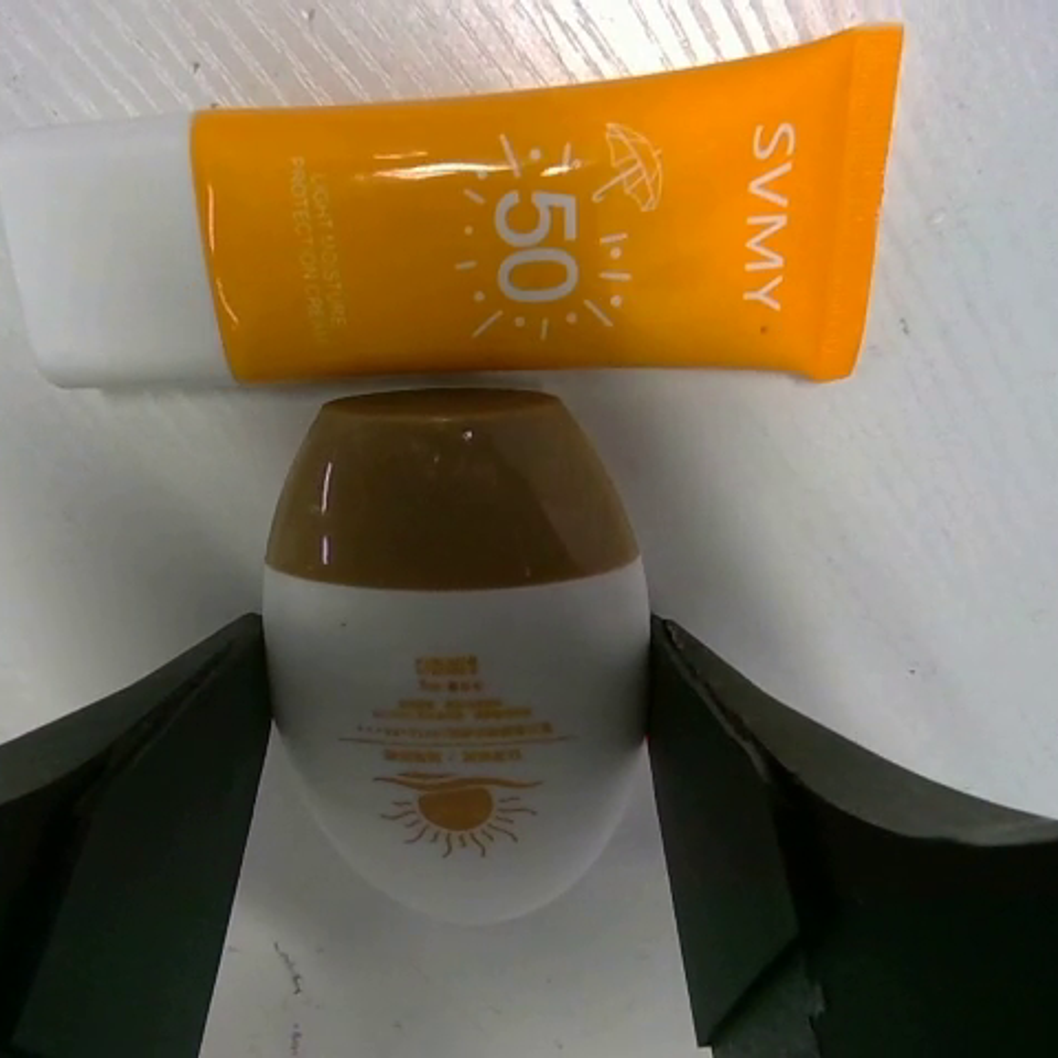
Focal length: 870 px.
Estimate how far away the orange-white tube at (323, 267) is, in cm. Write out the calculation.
Real size: about 11.3 cm
Edge pixels: (25, 305), (878, 199)
Apparent size = sqrt((878 - 25)^2 + (305 - 199)^2) = 860 px
Distance = focal length * real size / apparent size = 870 * 11.3 / 860 = 11.4 cm
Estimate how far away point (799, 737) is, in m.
0.094
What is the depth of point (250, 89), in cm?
11.8
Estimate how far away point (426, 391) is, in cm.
12.8
